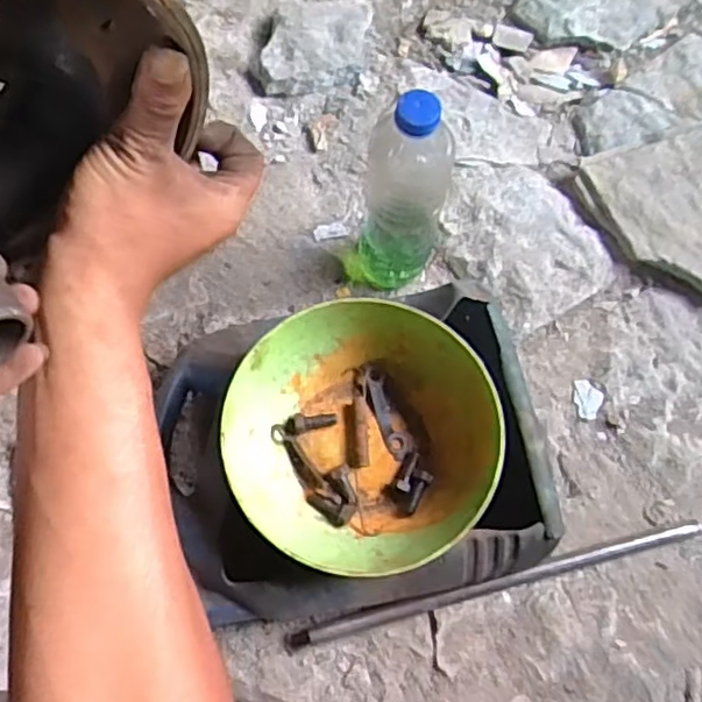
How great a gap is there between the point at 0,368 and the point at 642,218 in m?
0.581

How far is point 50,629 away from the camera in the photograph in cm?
28.1

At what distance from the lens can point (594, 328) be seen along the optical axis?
68.1 cm

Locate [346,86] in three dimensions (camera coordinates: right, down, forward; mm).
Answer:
(-5, -268, 739)

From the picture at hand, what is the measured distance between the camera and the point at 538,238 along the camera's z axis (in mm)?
684

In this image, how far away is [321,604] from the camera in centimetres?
53.6

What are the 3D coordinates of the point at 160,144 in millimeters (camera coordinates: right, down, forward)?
(-83, -90, 318)

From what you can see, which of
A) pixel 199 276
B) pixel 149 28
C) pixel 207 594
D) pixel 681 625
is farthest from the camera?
pixel 199 276

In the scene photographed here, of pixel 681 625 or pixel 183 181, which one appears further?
pixel 681 625

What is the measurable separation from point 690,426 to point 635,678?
223mm

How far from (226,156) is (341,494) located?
284 mm

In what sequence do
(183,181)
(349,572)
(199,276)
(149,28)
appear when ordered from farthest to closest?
(199,276) > (349,572) > (183,181) > (149,28)

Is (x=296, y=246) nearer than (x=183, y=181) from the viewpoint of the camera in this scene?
No

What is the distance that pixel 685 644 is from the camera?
23.18 inches

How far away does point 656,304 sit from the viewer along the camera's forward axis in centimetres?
68.8

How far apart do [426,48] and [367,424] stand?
0.439 metres

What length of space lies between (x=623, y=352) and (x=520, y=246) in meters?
0.136

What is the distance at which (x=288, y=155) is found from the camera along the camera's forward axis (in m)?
0.721

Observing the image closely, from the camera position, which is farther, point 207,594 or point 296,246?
point 296,246

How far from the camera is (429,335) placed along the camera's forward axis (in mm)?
554

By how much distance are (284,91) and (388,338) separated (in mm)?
305

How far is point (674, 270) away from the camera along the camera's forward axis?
0.670m

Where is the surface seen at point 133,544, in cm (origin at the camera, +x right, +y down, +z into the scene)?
(-8.7, 7.8, 29.5)
